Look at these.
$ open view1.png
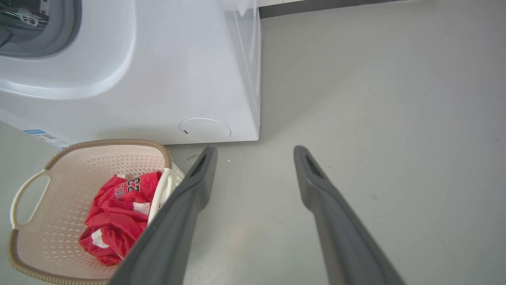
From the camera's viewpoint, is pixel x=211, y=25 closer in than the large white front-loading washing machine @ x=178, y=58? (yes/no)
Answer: Yes
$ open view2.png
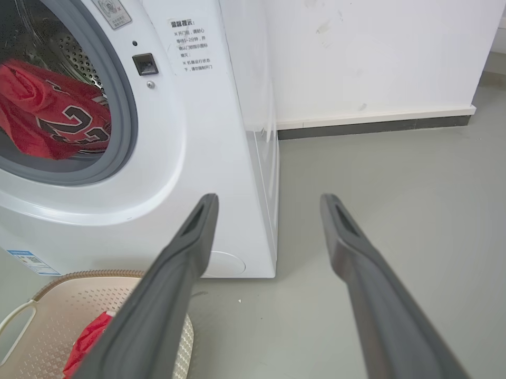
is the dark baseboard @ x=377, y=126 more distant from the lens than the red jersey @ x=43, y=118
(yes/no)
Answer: Yes
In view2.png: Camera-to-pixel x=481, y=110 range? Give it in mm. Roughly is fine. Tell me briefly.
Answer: The distance from the camera to pixel x=481, y=110 is 916 mm.
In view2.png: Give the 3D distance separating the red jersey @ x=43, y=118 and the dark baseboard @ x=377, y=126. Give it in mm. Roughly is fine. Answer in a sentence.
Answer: Taking depth into account, the red jersey @ x=43, y=118 and the dark baseboard @ x=377, y=126 are 925 mm apart.
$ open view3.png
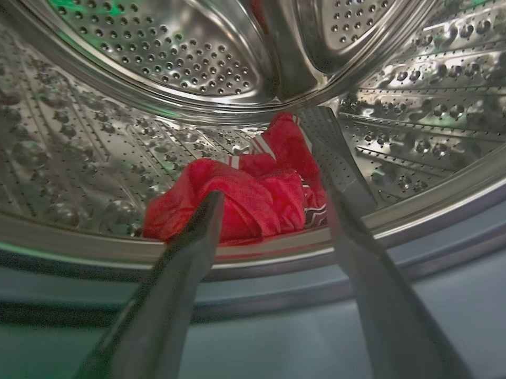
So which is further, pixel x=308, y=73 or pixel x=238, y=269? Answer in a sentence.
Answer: Between pixel x=308, y=73 and pixel x=238, y=269, the greater distance from the camera belongs to pixel x=308, y=73.
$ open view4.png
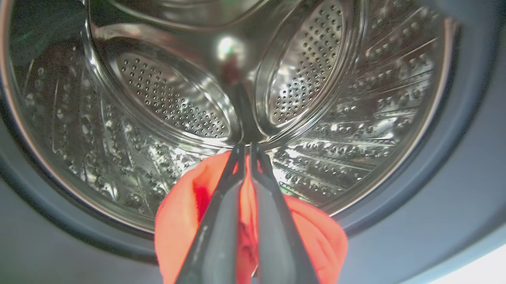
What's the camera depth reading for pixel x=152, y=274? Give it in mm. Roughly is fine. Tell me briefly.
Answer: From the lens, pixel x=152, y=274 is about 177 mm away.
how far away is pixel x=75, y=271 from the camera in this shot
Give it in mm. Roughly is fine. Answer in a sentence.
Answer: Relative to the camera, pixel x=75, y=271 sits at a depth of 132 mm.
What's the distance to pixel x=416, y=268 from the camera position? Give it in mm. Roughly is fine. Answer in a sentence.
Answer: Relative to the camera, pixel x=416, y=268 sits at a depth of 152 mm.
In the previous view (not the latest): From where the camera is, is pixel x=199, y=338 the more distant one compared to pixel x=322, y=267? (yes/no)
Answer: No
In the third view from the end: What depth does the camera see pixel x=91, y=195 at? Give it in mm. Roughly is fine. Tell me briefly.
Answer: The distance between the lens and pixel x=91, y=195 is 453 mm.
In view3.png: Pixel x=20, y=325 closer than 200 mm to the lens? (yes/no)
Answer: Yes
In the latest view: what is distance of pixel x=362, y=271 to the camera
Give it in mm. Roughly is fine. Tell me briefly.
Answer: From the lens, pixel x=362, y=271 is about 187 mm away.
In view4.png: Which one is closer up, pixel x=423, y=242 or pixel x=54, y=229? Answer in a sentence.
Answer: Checking pixel x=423, y=242 against pixel x=54, y=229, the one with less depth is pixel x=54, y=229.
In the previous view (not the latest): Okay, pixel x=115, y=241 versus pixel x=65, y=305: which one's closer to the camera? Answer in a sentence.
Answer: Of pixel x=65, y=305 and pixel x=115, y=241, the one nearer the lens is pixel x=65, y=305.
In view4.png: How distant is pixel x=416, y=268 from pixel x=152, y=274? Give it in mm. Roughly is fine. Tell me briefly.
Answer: The distance of pixel x=152, y=274 from pixel x=416, y=268 is about 229 mm.
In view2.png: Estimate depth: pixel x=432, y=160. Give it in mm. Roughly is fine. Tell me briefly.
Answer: The depth of pixel x=432, y=160 is 774 mm.
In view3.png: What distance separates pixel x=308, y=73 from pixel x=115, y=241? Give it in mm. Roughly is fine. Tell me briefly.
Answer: The distance of pixel x=308, y=73 from pixel x=115, y=241 is about 347 mm.
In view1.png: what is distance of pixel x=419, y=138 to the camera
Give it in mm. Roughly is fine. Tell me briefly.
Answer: The depth of pixel x=419, y=138 is 436 mm.
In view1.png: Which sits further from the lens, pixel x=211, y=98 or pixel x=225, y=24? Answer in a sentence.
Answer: In terms of distance to the camera, between pixel x=225, y=24 and pixel x=211, y=98 the larger belongs to pixel x=211, y=98.
